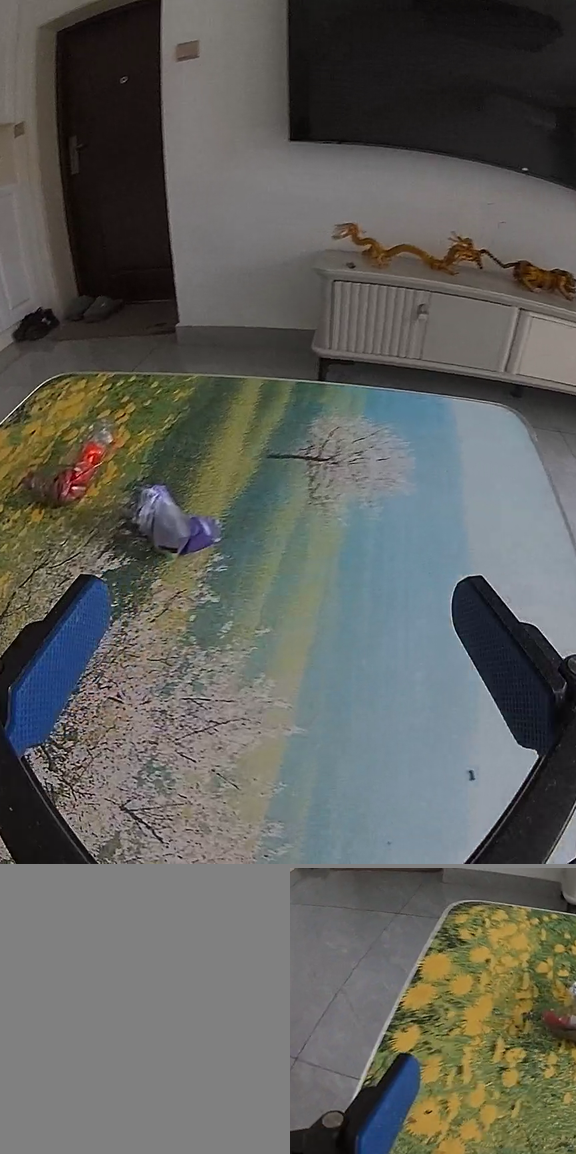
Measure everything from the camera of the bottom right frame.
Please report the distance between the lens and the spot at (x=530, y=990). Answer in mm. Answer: That's 273 mm.
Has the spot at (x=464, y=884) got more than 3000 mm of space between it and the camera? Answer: No
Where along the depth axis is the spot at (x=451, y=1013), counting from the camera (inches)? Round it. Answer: The spot at (x=451, y=1013) sits about 10 in away.
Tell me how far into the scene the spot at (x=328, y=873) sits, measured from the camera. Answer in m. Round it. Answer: The spot at (x=328, y=873) sits about 1.75 m away.
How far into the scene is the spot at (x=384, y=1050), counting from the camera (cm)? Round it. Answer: Approximately 24 cm.
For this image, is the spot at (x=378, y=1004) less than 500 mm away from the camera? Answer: No
